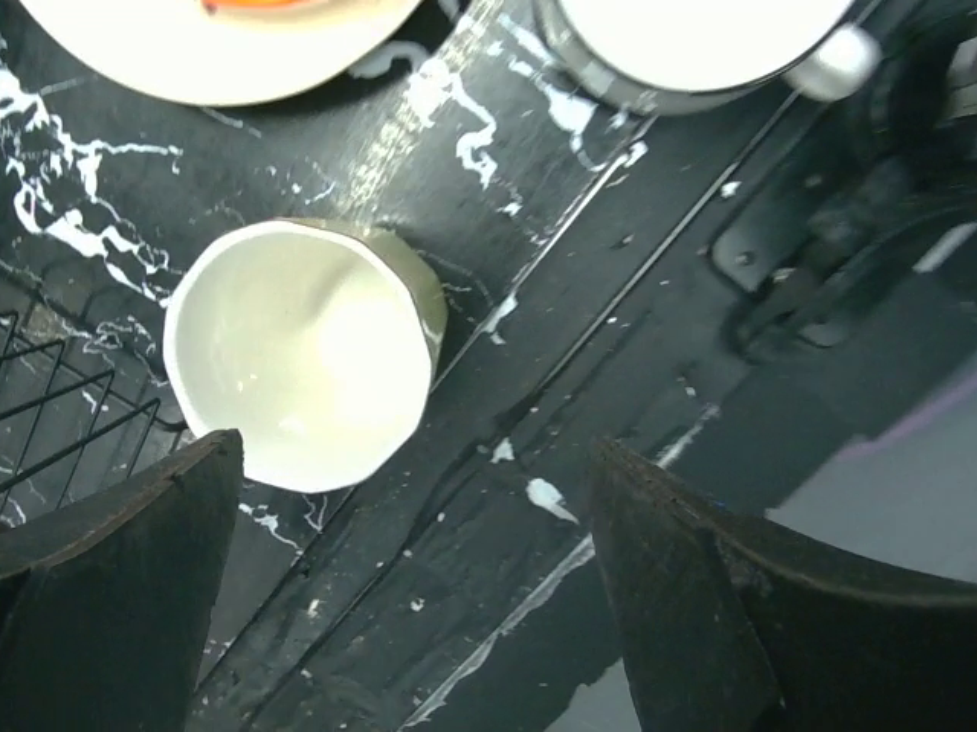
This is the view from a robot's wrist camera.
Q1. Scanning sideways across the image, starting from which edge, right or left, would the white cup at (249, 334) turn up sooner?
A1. left

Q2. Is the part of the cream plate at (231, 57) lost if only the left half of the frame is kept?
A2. no

